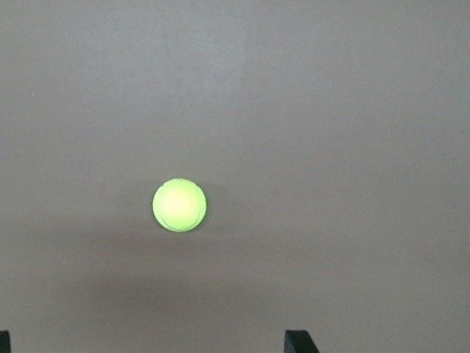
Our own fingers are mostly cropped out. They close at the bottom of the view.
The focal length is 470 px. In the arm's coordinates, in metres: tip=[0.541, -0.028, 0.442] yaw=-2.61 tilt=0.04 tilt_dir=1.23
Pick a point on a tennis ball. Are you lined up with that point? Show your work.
Tennis ball: at (178, 200)
Going straight down, the gripper lands at: (180, 172)
Offset right in the picture ≈ -0.002 m
Offset up in the picture ≈ -0.028 m
Picture right, in the arm's axes = (cos(yaw), sin(yaw)) = (cos(-2.61), sin(-2.61)) = (-0.862, -0.507)
Picture up, in the arm's axes = (-sin(yaw), cos(yaw)) = (0.507, -0.862)
Move = offset right × picture right + offset up × picture up = -0.002 × (-0.862, -0.507) + (-0.028) × (0.507, -0.862) = (-0.012, 0.025) m
Goal = tip + move = (0.541, -0.028) + (-0.012, 0.025) = (0.529, -0.003) m
Length of the move = √((-0.012)² + 0.025²) = 0.028 m
Lined up (within 0.02 m)? 0.028 ≥ 0.02, so no
